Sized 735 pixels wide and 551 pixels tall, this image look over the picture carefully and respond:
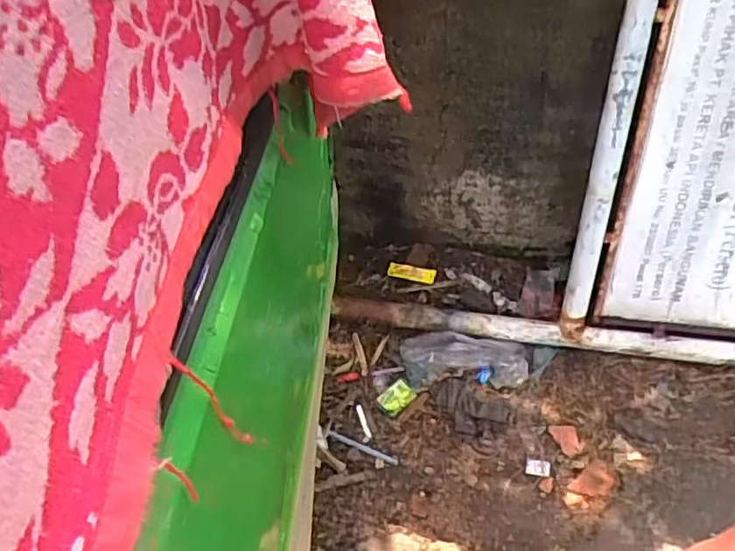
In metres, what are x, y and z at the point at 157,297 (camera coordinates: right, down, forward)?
(-0.133, 0.014, 0.420)

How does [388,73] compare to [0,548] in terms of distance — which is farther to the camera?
[388,73]

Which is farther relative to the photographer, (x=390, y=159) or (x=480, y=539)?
(x=390, y=159)

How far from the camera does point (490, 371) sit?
5.011 feet

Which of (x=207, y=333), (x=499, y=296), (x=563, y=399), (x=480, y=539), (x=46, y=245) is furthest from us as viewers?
(x=499, y=296)

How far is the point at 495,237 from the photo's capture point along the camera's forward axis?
5.628 ft

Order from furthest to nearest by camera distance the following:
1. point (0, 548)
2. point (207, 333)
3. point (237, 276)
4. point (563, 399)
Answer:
point (563, 399), point (237, 276), point (207, 333), point (0, 548)

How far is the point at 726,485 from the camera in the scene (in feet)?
4.322

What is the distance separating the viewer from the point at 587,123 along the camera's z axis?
4.890 feet

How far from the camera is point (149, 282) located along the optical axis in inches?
16.12

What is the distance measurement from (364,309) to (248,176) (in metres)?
1.025

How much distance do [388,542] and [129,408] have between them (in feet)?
3.376

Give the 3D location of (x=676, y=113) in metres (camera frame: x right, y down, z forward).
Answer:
(0.599, -0.315, 1.286)

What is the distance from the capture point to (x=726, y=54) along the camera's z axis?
1.230m

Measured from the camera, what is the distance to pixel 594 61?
1395 mm

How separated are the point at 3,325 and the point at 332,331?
1.324 meters

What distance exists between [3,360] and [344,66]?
0.350 metres

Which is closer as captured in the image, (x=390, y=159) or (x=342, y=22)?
(x=342, y=22)

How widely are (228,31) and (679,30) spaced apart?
0.997m

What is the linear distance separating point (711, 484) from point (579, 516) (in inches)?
10.71

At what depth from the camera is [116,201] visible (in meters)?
0.373

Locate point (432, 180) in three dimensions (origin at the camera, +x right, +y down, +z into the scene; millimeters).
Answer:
(160, -233, 1629)

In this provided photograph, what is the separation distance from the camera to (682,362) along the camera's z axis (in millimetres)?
1520
